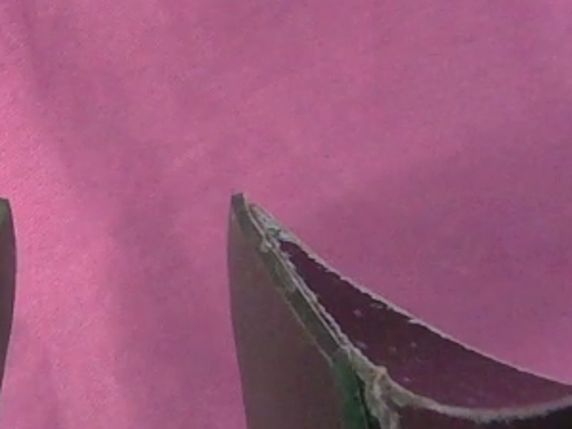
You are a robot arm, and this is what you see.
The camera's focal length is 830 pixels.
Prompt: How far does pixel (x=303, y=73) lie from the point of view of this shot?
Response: 21.5 centimeters

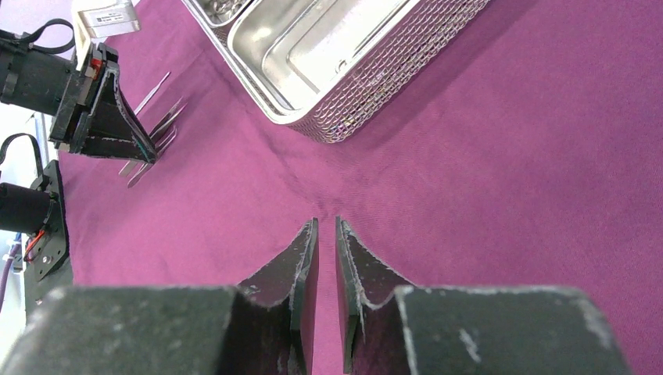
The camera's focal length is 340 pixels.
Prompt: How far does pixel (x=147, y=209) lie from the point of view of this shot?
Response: 39.1 centimeters

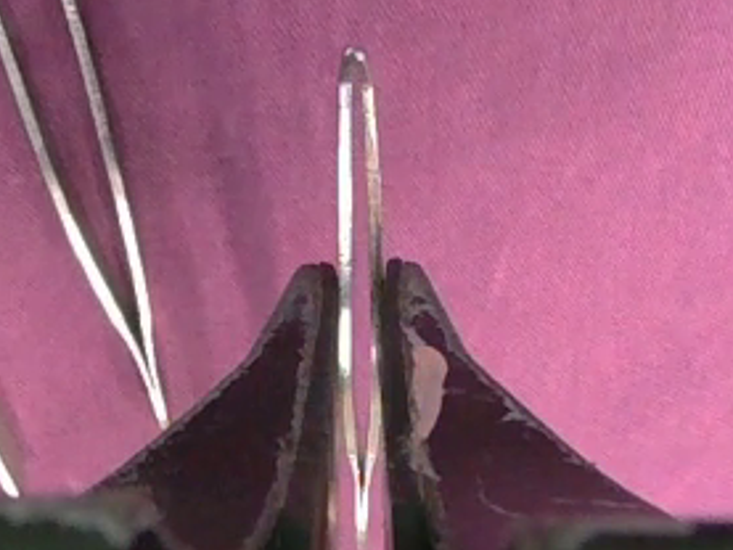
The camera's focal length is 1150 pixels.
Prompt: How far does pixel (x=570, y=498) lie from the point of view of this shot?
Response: 7.8 centimeters

